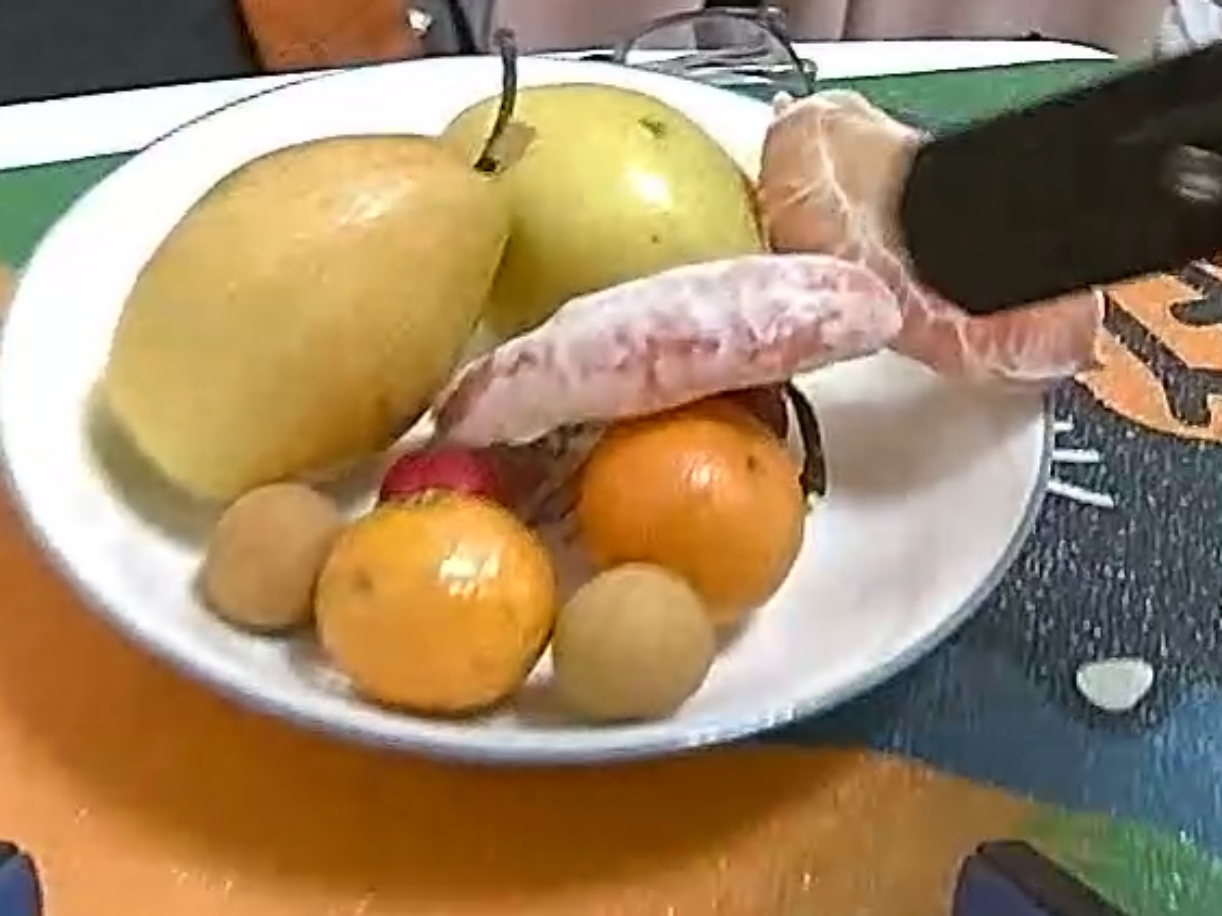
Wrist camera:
**Question:** Work out how far the small round brown fruit near (259, 574) is from the camera's viewpoint. No need to be exact.
**Answer:** 11 inches

**Question:** What's the end-to-end length of the pear near (320, 291)? No need to be exact.
**Answer:** 3 inches

**Question:** What's the actual width across the pear near (320, 291)? No need to be exact.
**Answer:** 2 inches

**Question:** How far off is the small round brown fruit near (259, 574) from the white plate near (923, 515)? No need to be exact.
**Answer:** 5 inches

**Question:** camera to the white plate near (923, 515) distance pls
No need to be exact.
**Answer:** 12 inches

